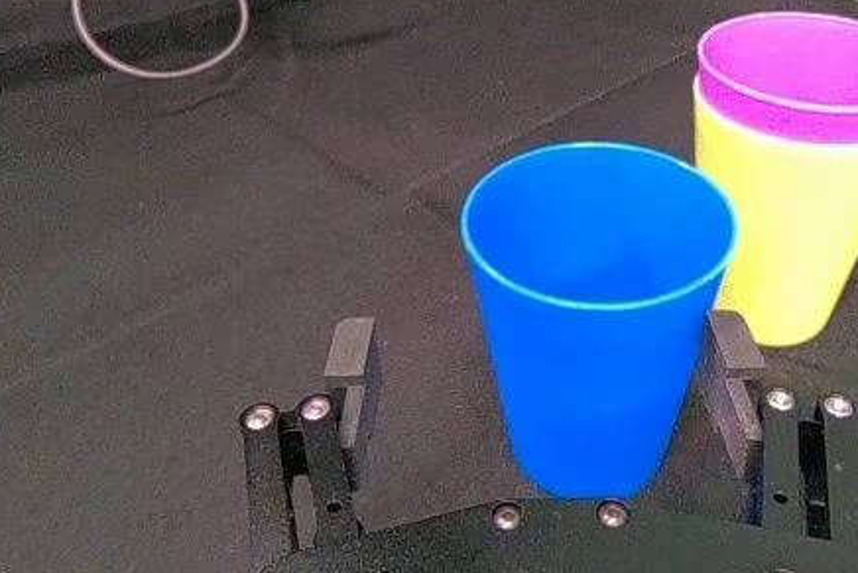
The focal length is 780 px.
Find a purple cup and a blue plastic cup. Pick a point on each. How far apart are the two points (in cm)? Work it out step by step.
Purple cup: pixel (803, 77), depth ≈ 25.1 cm
Blue plastic cup: pixel (597, 245), depth ≈ 22.2 cm
Difference in the image plane ≈ 8.8 cm
Depth difference = 25.1 − 22.2 = 2.9 cm
Distance = √(difference in the image plane² + depth difference²) = √(8.8² + 2.9²) = 9.3 cm
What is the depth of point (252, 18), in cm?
50.8
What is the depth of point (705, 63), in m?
0.22
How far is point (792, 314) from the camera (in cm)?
24.1
